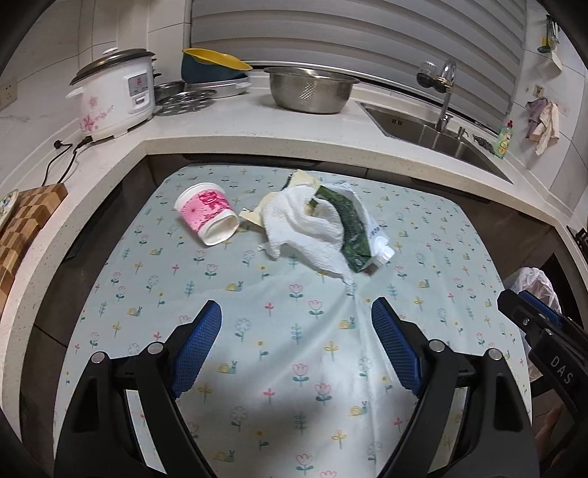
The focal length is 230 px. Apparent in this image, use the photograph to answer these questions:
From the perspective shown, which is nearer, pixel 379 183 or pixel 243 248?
pixel 243 248

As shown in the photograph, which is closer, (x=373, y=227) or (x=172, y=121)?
(x=373, y=227)

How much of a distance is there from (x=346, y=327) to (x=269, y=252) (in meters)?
0.14

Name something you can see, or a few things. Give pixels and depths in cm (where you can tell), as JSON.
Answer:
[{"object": "clear bag", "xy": [532, 285]}, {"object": "steel colander", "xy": [308, 89], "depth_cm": 48.4}, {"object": "pink paper cup", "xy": [207, 216], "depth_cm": 28.8}, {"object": "wooden board", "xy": [26, 224]}, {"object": "rice cooker", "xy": [114, 99]}, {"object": "crumpled white paper towel", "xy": [305, 228], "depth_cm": 28.9}]

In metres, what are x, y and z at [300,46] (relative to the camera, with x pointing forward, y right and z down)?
(0.675, 0.021, -0.786)

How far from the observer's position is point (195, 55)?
19.22 inches

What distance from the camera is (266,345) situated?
214 mm

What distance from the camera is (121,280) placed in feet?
0.80

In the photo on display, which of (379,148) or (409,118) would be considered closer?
(379,148)

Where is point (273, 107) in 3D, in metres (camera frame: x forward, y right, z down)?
(0.557, -0.060, -0.368)

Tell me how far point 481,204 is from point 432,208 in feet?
0.85

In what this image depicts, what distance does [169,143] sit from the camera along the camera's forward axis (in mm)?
396

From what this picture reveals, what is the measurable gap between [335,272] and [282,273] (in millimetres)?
65

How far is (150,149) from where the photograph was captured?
0.40m

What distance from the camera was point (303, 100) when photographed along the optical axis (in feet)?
1.67

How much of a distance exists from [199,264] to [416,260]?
1.016 ft

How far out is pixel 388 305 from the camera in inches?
4.04

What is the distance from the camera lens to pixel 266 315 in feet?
0.78
